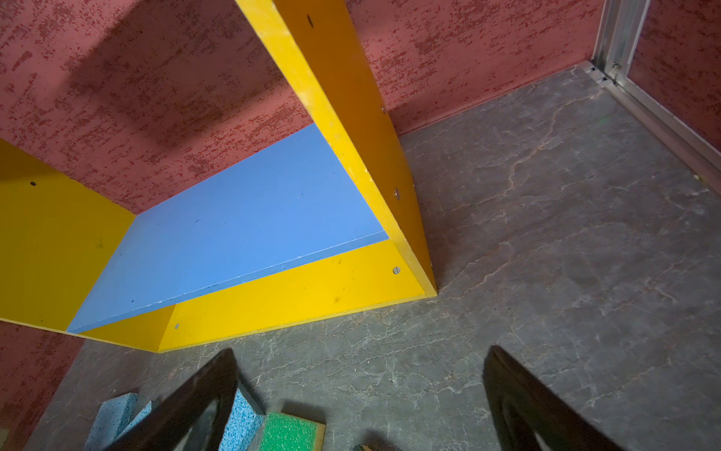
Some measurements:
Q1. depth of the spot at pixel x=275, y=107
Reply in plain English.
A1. That's 46.5 cm.

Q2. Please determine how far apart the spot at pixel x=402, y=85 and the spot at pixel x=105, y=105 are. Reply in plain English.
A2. Best guess: 54.3 cm.

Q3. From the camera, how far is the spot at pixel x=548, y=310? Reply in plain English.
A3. 24.3 cm or so.

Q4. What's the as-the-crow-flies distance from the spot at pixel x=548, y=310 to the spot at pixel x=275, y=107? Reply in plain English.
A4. The distance is about 48.5 cm.

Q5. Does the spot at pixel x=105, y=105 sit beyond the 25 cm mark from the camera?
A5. Yes.

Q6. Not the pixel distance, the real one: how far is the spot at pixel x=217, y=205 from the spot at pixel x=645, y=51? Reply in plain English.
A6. About 62.0 cm apart.

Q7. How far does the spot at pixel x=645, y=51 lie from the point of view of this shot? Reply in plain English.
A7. About 34.5 cm.

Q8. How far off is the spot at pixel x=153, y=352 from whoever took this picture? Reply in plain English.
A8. Estimated at 45.6 cm.

